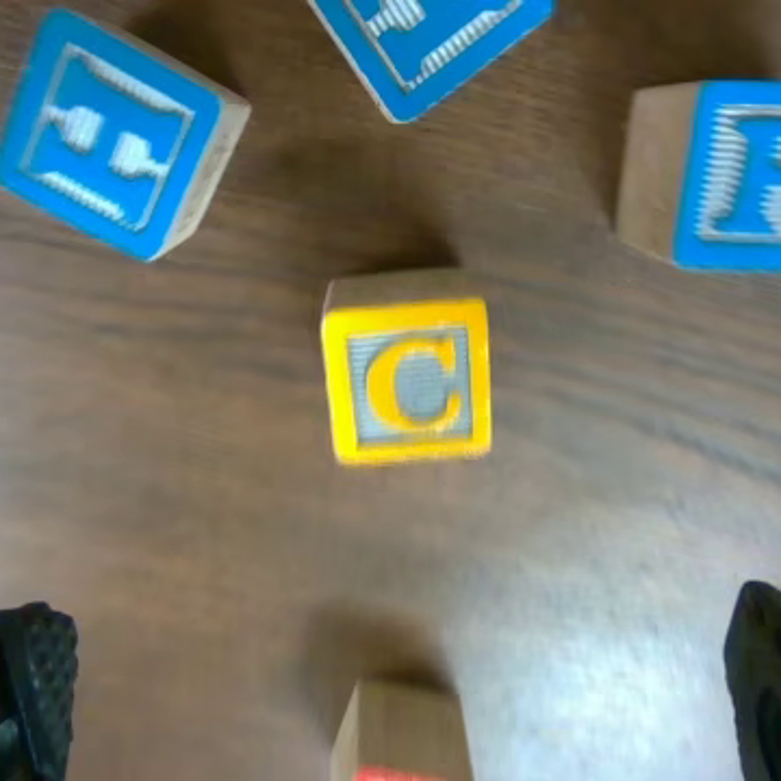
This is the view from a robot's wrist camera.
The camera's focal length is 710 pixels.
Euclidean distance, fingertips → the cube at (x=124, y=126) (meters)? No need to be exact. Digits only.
0.09
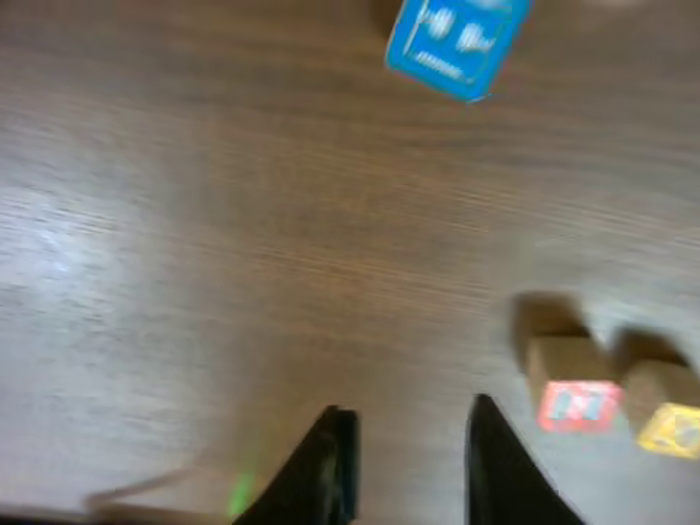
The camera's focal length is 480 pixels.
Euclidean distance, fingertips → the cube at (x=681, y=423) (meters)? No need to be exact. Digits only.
0.18
